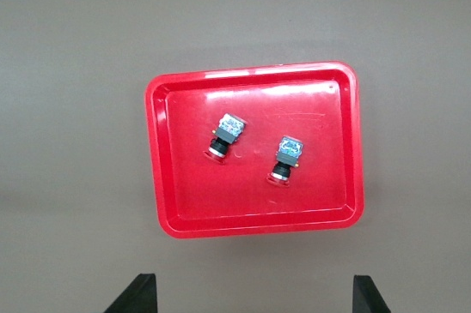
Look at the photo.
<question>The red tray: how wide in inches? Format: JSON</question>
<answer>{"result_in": 12.9}</answer>
